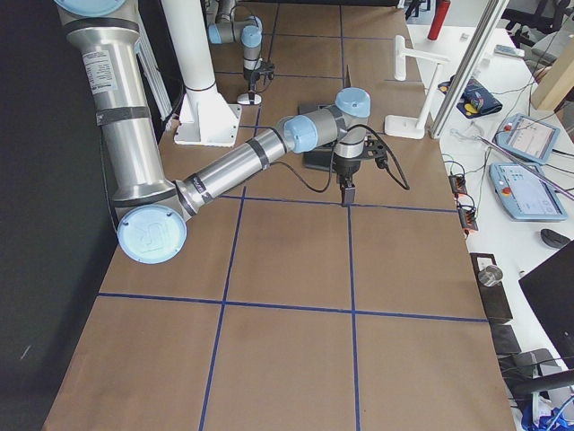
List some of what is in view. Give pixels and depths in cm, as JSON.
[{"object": "black box on desk", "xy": [490, 276], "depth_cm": 108.2}, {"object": "navy space pattern pouch", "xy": [474, 100], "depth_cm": 172.3}, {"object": "aluminium frame post", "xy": [492, 15], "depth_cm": 101.7}, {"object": "red bottle", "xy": [440, 14], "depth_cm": 200.2}, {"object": "white desk lamp", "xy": [393, 125], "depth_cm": 145.8}, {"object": "metal cup", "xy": [491, 275], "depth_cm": 108.7}]
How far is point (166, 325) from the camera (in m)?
0.983
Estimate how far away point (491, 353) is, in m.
0.945
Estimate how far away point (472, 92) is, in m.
1.757
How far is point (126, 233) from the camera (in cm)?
58.3
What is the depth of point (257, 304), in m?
1.022
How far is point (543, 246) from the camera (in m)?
1.258
